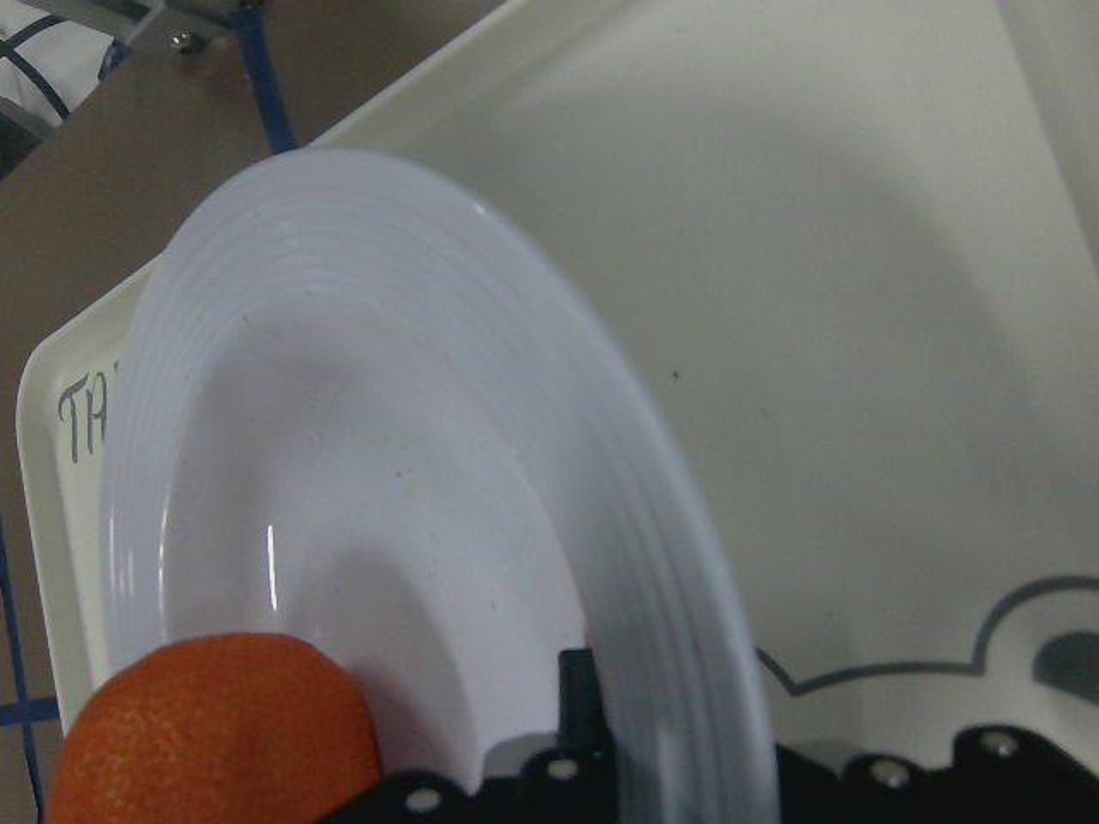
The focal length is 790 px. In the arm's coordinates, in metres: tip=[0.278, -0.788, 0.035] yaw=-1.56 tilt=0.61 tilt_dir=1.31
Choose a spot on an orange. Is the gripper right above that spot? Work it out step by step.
Orange: pixel (208, 732)
Spot straight below the gripper: (613, 704)
Error right in the image ≈ -0.067 m
Error up in the image ≈ -0.004 m
Image right, in the arm's axes = (cos(yaw), sin(yaw)) = (cos(-1.56), sin(-1.56)) = (0.011, -1.000)
Image up, in the arm's axes = (-sin(yaw), cos(yaw)) = (1.000, 0.011)
Move = error right × image right + error up × image up = -0.067 × (0.011, -1.000) + (-0.004) × (1.000, 0.011) = (-0.005, 0.067) m
Goal = tip + move = (0.278, -0.788) + (-0.005, 0.067) = (0.273, -0.721) m
Distance to move = √((-0.005)² + 0.067²) = 0.067 m
Lined up (within 0.02 m)? 0.067 ≥ 0.02, so no
